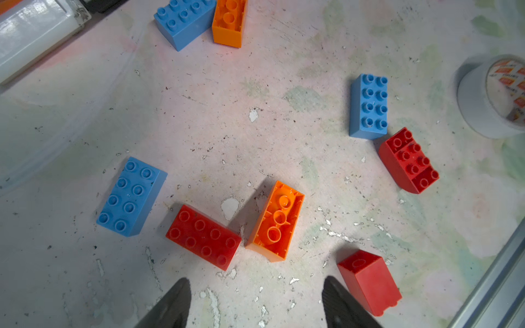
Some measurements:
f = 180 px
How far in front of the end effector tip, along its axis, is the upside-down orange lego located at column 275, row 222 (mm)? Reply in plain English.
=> Projected onto the approach axis, the distance from the fingertips to the upside-down orange lego located at column 275, row 222 comes to 70 millimetres.
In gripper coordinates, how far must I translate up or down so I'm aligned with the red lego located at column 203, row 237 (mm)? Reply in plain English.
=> The up/down offset of the red lego located at column 203, row 237 from the tool axis, in the gripper's frame, is 35 millimetres down.
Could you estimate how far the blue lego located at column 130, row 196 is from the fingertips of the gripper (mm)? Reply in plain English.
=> Straight-line range from the fingertips to the blue lego located at column 130, row 196: 141 millimetres.
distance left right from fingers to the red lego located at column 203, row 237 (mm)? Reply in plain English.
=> With respect to the gripper tips, the lateral displacement of the red lego located at column 203, row 237 is 49 millimetres left.
